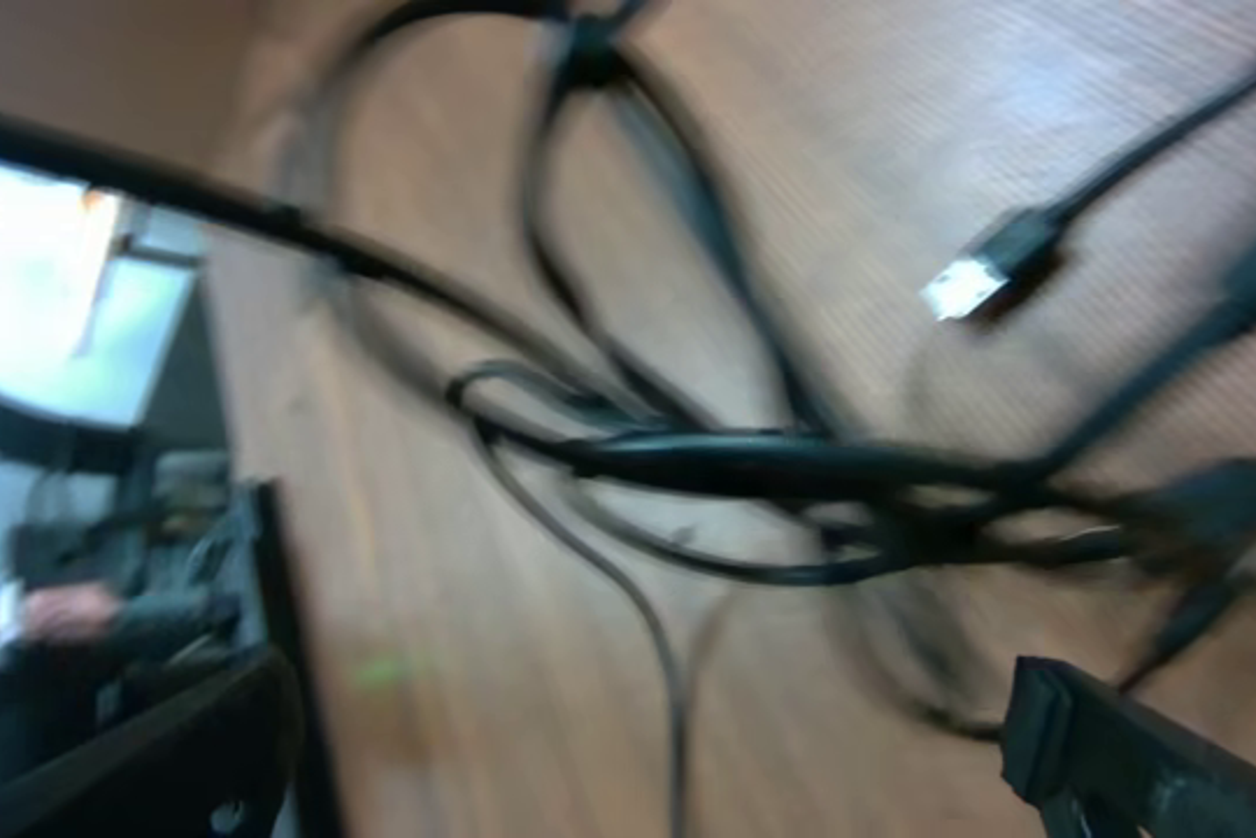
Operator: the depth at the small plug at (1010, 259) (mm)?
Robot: 176 mm
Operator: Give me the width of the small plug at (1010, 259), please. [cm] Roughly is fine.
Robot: 2 cm
